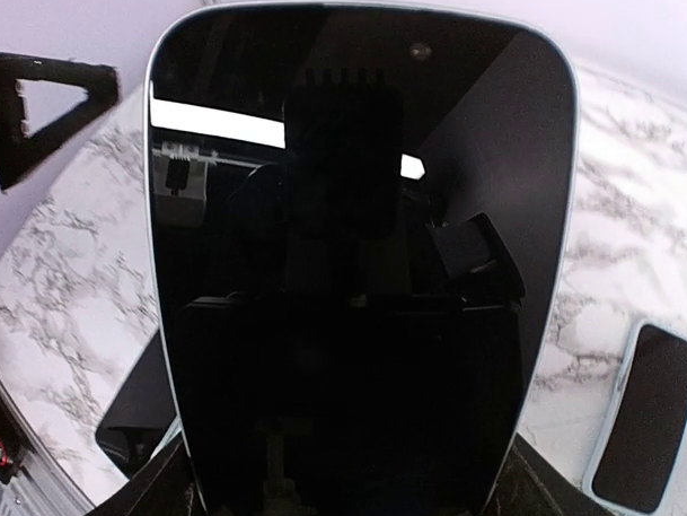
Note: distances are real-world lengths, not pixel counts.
**Question:** How far is point <355, 29> to point <44, 46>?
**Answer:** 651 mm

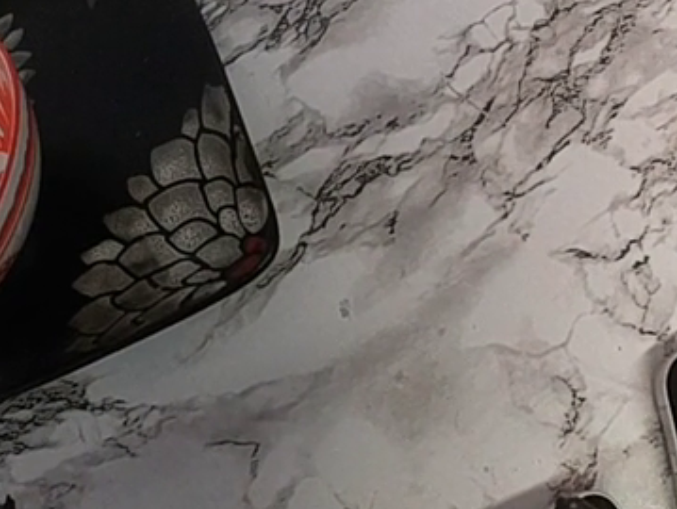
**Question:** How far is point <525, 353> to point <412, 249>?
**Answer:** 49 mm

